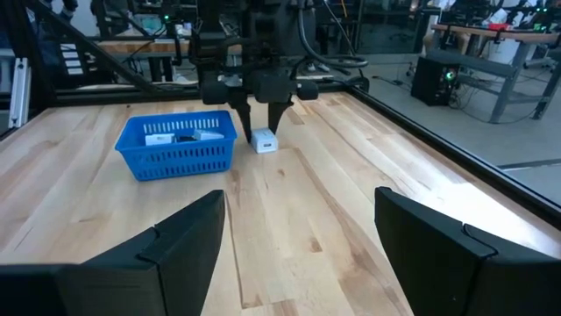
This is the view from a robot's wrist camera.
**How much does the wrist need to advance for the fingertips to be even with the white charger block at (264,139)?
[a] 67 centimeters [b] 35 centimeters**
b

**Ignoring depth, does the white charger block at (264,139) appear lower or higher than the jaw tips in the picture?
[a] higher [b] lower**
a

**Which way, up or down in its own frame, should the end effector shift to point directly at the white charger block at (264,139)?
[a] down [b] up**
a

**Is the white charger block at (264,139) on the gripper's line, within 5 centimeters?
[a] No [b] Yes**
a

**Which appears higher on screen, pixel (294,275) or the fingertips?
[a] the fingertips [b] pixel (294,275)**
a

